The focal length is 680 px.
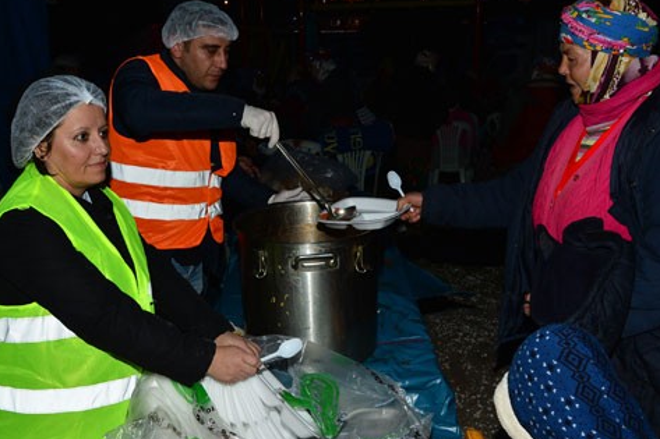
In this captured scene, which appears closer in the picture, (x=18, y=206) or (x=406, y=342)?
(x=18, y=206)

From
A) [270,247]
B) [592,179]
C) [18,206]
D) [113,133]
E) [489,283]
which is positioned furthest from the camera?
[489,283]

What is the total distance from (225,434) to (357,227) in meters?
0.90

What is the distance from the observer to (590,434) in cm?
120

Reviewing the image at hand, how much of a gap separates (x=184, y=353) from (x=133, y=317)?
0.15 meters

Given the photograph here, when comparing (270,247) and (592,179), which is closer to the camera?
(592,179)

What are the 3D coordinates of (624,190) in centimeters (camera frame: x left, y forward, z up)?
(-80, 181, 8)

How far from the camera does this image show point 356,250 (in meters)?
2.27

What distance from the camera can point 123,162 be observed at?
8.81 feet

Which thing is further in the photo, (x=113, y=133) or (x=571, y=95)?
(x=113, y=133)

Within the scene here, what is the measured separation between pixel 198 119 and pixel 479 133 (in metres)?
6.93

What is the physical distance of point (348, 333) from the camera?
93.9 inches

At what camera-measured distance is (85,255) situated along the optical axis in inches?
64.6

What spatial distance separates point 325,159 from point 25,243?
101 inches

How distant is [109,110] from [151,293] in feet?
3.39

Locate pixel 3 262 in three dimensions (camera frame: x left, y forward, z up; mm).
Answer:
(757, 1592, -100)

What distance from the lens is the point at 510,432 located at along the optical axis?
53.7 inches

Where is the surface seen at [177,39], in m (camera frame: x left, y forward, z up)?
(0.62, 2.78, 0.74)

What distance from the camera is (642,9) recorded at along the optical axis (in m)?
1.88

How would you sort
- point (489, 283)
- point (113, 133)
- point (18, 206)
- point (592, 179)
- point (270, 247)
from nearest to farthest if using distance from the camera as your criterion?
1. point (18, 206)
2. point (592, 179)
3. point (270, 247)
4. point (113, 133)
5. point (489, 283)

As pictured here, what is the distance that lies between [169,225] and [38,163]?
3.34 ft

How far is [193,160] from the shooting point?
2.74 meters

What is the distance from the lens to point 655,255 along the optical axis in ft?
5.78
